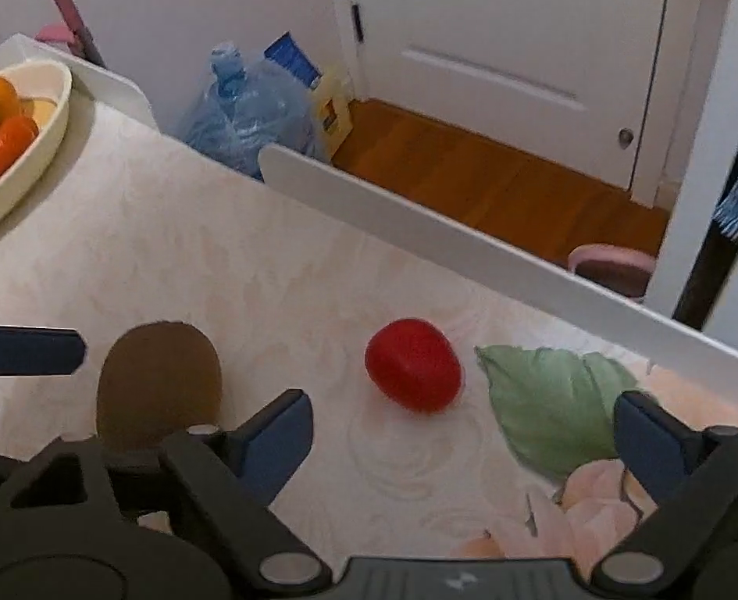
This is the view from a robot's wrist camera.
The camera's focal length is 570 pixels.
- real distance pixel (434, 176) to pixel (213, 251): 116 centimetres
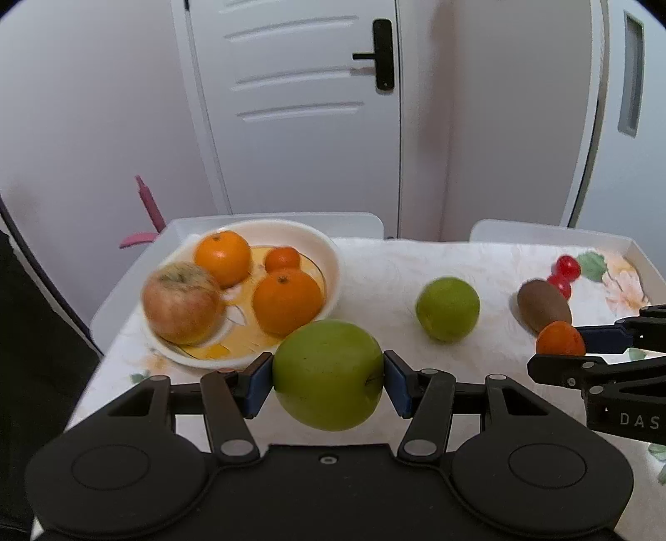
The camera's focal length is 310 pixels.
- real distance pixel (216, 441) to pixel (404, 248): 31 centimetres
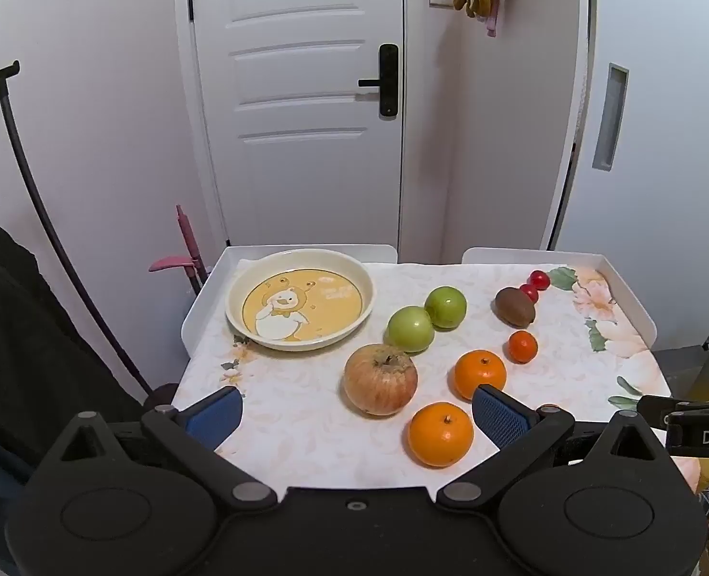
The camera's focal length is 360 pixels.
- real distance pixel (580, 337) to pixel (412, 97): 106 centimetres
